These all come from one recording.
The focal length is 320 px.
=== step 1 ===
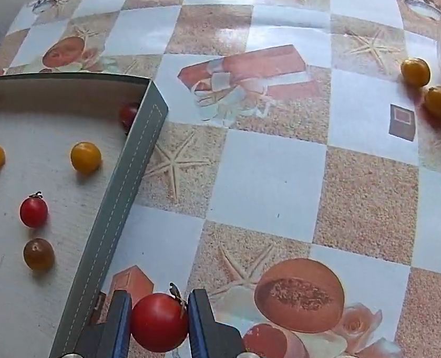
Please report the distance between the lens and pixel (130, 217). It's roughly 20.8 centimetres from the lens.
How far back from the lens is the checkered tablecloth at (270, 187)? Looks like 19.9 centimetres.
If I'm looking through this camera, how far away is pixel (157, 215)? The camera is 20.5 centimetres from pixel (157, 215).
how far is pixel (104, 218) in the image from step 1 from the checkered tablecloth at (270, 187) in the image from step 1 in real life Close to 10.2 centimetres.
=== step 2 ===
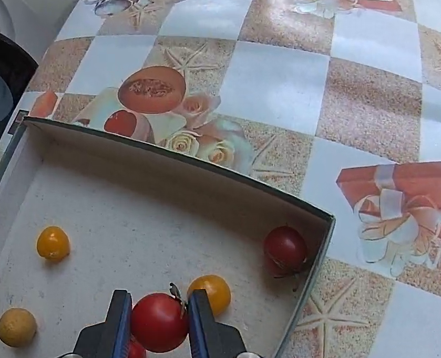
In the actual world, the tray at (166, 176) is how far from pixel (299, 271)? 9.3 centimetres or so.
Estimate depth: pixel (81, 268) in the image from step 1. Its depth is about 16.4 centimetres.
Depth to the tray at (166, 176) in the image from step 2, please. It's 18.9 centimetres away.
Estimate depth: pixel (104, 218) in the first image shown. Close to 17.8 centimetres.
